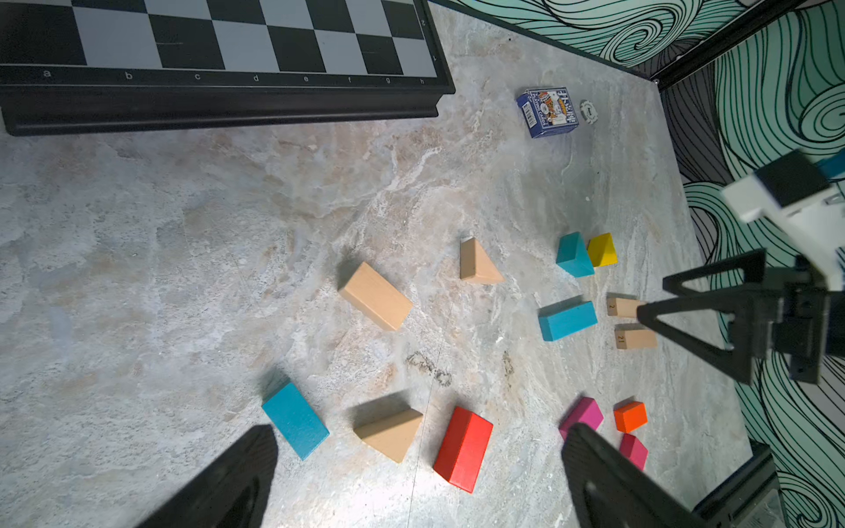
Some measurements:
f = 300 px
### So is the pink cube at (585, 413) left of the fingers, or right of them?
right

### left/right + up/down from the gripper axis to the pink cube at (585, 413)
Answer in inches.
right by 8.0 inches, down by 8.6 inches

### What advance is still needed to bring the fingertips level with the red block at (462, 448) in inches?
4.3 inches

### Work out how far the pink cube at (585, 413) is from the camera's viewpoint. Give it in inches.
14.0 inches

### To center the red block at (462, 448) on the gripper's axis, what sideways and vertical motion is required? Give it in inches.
right by 1.6 inches, down by 6.6 inches

